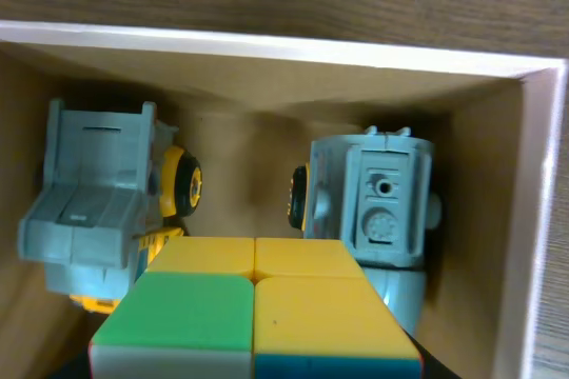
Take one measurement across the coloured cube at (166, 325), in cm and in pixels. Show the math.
Physical size ~ 2.7 cm
Edge pixels: (102, 325), (252, 325)
Apparent size = 252 - 102 = 150 px
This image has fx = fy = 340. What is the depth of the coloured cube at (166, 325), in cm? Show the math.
Distance = focal length * physical size / apparent size = 340 * 2.7 / 150 = 6.1 cm
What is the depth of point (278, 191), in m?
0.202
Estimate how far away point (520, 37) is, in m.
0.191
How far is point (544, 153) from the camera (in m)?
0.097
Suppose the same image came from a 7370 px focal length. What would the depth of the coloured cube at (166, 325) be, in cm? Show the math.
Distance = focal length * physical size / apparent size = 7370 * 2.7 / 150 = 132.7 cm
